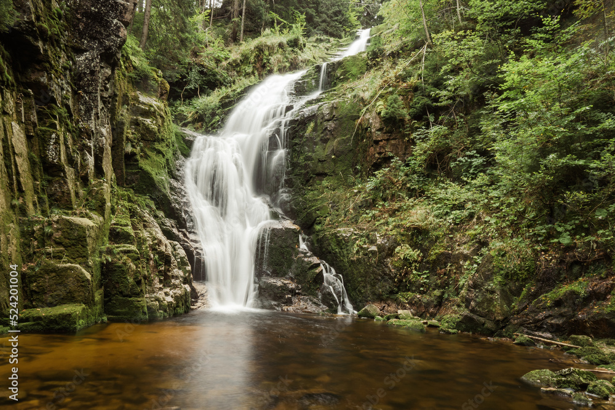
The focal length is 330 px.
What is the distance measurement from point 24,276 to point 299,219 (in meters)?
7.95

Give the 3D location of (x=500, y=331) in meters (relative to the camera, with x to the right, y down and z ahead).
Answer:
(3.77, 2.47, 6.49)

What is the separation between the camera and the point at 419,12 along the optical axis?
41.0 ft

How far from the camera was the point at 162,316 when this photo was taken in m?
7.19

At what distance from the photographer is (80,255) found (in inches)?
233

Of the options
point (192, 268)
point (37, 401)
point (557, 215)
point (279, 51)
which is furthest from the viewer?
point (279, 51)

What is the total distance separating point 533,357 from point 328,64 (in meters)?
15.9

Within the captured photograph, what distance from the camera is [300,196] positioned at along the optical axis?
12.5 meters

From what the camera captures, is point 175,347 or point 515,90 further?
point 515,90

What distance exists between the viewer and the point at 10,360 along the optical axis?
3881 mm

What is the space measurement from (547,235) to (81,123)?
384 inches

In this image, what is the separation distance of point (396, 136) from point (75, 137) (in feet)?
29.8

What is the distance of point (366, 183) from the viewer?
37.9ft

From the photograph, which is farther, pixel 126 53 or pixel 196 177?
pixel 196 177

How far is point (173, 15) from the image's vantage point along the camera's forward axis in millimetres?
14570

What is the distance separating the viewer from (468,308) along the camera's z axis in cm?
716

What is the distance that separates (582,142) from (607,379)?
155 inches

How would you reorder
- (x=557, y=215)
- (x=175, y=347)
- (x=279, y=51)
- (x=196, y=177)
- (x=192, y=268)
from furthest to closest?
(x=279, y=51), (x=196, y=177), (x=192, y=268), (x=557, y=215), (x=175, y=347)

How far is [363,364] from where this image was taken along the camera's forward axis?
463cm

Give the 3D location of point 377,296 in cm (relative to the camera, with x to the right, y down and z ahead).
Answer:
(194, 255, 923)

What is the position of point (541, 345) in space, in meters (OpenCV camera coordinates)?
(4.01, 2.40, 5.68)

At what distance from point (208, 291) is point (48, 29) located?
690 centimetres

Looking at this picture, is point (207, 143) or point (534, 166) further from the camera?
point (207, 143)
